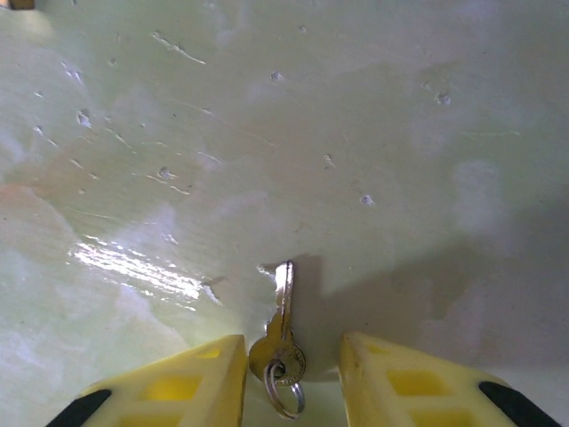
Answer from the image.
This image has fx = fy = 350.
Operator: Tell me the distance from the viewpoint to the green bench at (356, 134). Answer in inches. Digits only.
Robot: 3.5
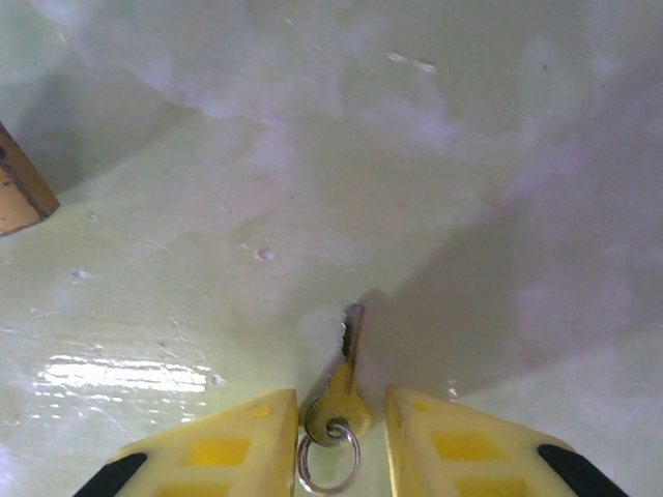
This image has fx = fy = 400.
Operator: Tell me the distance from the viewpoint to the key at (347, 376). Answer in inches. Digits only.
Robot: 3.7
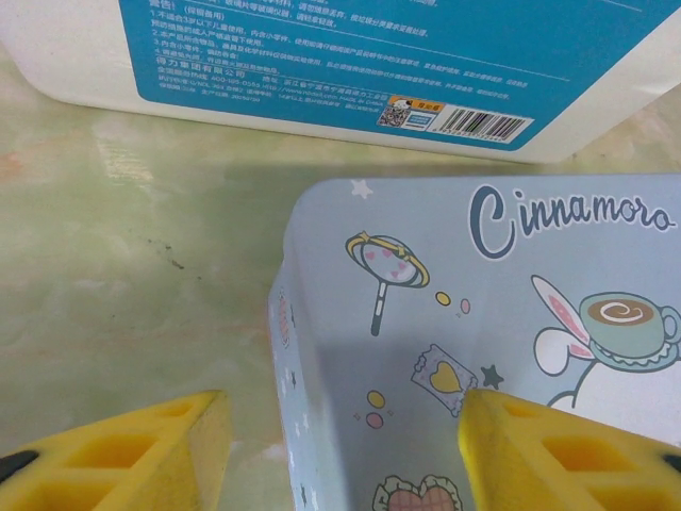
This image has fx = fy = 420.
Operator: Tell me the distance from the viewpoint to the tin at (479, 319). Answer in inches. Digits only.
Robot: 4.1
